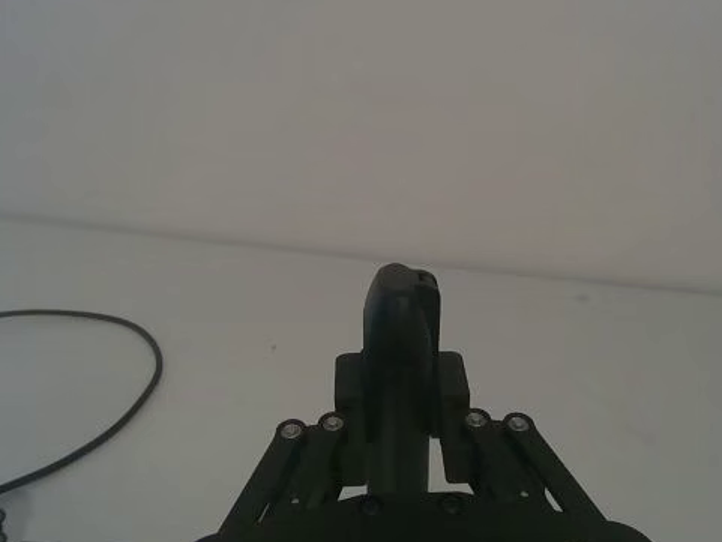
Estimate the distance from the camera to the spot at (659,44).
about 0.463 meters
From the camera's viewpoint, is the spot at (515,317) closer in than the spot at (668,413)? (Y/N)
N
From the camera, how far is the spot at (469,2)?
about 0.477 meters
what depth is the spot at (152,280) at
about 0.545 meters
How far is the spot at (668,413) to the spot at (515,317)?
about 0.141 meters
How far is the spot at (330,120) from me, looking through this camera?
about 0.547 meters
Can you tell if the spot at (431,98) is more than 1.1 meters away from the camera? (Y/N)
N
